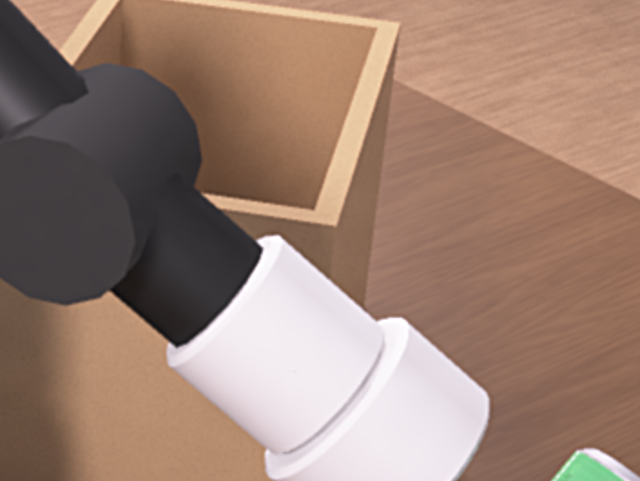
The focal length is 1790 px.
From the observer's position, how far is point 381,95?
1131 millimetres

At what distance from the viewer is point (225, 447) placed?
1015mm

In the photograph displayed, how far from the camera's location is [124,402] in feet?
3.32

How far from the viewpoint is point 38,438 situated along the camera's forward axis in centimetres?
103.2
